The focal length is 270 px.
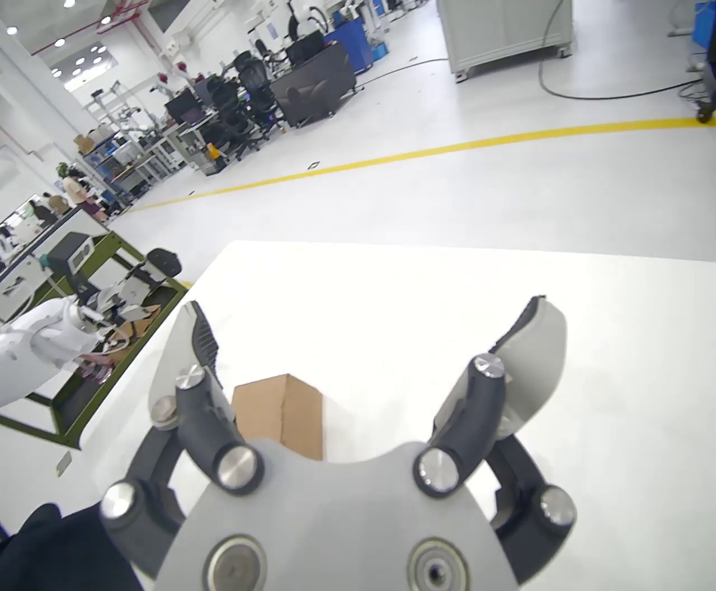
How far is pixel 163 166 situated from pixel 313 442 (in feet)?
20.625

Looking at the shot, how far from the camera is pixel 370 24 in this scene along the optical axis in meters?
3.563

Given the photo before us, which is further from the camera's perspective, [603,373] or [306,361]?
[306,361]

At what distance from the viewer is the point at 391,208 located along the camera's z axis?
63.00 inches

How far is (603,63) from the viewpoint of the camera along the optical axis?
1651 millimetres

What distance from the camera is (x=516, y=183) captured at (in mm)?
1297

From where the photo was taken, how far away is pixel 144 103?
196.44 inches

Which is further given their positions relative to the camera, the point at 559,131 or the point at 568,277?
the point at 559,131

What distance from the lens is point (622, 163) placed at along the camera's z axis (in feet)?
3.561

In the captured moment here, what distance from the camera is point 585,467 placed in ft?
0.671

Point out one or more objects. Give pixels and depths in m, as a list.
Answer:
- carton (279, 411): 0.286 m

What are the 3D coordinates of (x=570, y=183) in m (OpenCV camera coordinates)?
(1.002, -0.453, 1.146)

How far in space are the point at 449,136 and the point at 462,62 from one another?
2.024ft

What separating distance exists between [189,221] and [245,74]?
202.4 cm

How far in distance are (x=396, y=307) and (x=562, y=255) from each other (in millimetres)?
226

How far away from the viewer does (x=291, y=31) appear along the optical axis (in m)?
2.577

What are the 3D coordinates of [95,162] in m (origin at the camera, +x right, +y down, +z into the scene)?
(-4.587, -2.189, 4.498)

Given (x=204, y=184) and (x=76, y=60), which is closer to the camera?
(x=204, y=184)
